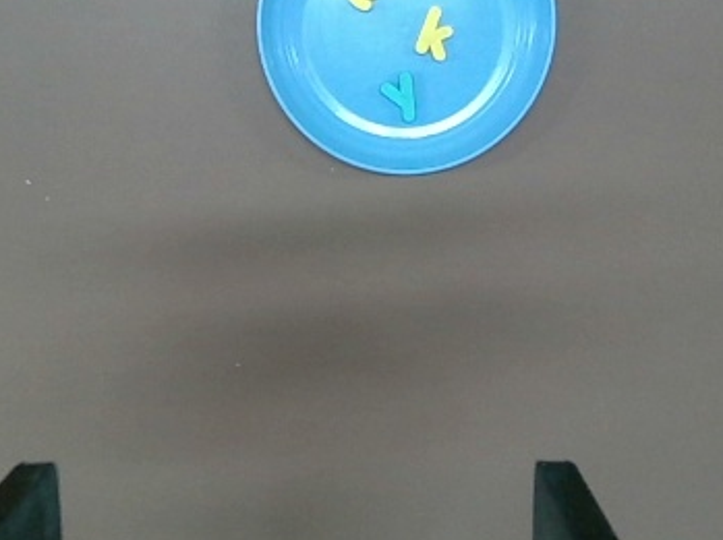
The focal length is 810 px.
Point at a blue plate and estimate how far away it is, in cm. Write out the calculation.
Position in the image: (407, 17)
Endpoints: (257, 22), (554, 22)
Apparent size = 554 - 257 = 297 px
Physical size: about 19.7 cm
Distance from the camera = focal length * physical size / apparent size = 810 * 19.7 / 297 = 53.7 cm
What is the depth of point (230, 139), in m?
0.569
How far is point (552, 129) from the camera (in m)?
0.568
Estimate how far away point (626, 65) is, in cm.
56.0
